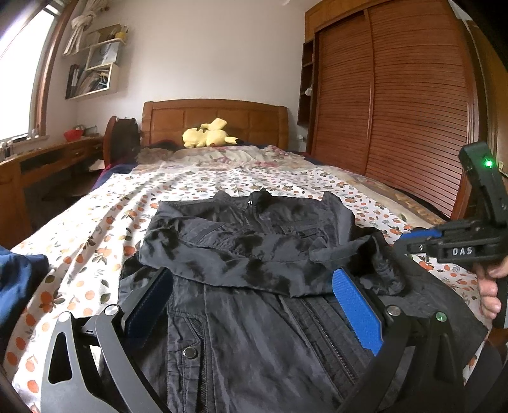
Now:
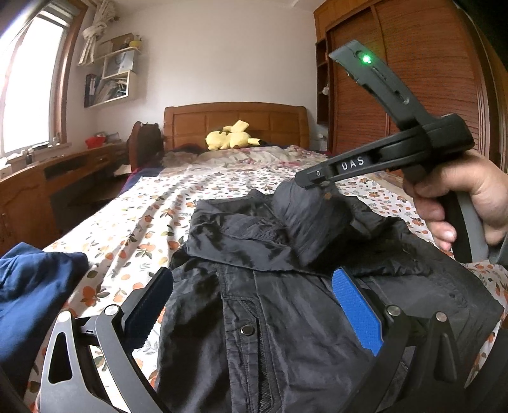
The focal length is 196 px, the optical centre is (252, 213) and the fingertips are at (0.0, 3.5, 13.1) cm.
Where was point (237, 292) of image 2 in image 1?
[184, 308]
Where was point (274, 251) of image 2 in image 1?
[230, 263]
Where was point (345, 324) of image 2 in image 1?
[301, 353]
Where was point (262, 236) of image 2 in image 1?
[219, 245]
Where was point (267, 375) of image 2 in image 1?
[206, 404]
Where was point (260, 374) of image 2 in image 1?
[198, 404]
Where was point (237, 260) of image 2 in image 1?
[189, 272]
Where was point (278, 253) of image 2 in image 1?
[233, 266]
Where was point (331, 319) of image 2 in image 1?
[284, 347]
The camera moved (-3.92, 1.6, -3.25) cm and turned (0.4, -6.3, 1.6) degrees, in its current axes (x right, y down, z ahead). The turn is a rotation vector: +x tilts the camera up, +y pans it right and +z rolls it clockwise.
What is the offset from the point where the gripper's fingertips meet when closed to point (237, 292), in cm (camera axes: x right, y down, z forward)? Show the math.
Same point in image 1: (184, 308)
Lens distortion: too large to triangulate
Depth by eye ~ 26.5 cm
Right of the camera ~ -2.1 cm
Down from the camera ~ 11.4 cm
From the fingertips = (right, down, depth) - fingertips = (-2.1, 11.4, 26.5) - (0.0, 3.5, 13.1) = (-2.1, 7.9, 13.4) cm
If I closed now, would that point be between the fingertips? no
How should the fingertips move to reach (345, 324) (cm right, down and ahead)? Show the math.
Same point in image 1: (301, 353)
Lens distortion: too large to triangulate
Depth by eye ~ 19.2 cm
Right of the camera ~ 11.4 cm
Down from the camera ~ 13.6 cm
From the fingertips = (right, down, depth) - fingertips = (11.4, 13.6, 19.2) - (0.0, 3.5, 13.1) = (11.4, 10.1, 6.1) cm
If I closed now, would that point be between the fingertips? no
